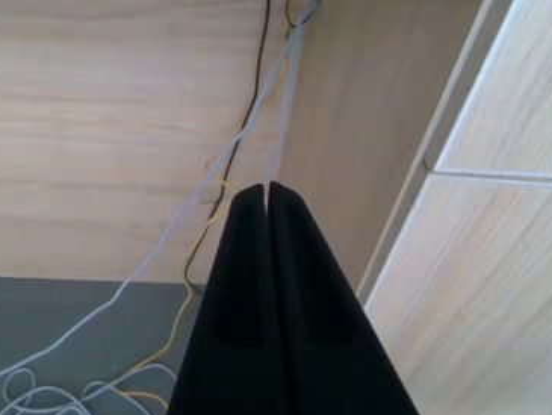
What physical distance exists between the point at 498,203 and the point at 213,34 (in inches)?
20.45

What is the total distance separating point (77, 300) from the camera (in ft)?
3.550

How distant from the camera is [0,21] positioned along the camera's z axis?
71.8 centimetres

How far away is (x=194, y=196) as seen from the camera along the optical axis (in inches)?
38.07

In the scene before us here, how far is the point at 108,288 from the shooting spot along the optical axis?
111.0 cm

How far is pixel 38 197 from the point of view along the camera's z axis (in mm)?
956

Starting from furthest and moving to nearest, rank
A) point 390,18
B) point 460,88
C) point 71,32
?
point 71,32 → point 390,18 → point 460,88

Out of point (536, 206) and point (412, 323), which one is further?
point (412, 323)

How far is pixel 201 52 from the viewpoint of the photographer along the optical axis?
2.522ft

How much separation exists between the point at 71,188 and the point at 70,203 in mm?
44

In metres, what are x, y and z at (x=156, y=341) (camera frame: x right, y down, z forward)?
(-0.262, 0.290, 1.046)

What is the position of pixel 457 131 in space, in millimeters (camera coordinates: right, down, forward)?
(116, -49, 345)

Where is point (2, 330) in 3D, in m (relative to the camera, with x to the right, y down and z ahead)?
(-0.595, 0.267, 1.019)

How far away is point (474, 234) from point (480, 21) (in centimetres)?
15.7

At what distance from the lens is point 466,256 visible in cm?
40.4

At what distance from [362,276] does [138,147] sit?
0.569m

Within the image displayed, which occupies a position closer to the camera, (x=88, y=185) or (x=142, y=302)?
(x=88, y=185)

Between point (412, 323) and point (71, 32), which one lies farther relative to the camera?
point (71, 32)

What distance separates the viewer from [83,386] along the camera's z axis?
97.4 centimetres

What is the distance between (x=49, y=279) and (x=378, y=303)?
916 millimetres

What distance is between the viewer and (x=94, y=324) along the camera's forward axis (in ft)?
3.465

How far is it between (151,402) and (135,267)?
298 mm

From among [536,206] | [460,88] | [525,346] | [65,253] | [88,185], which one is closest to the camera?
[460,88]
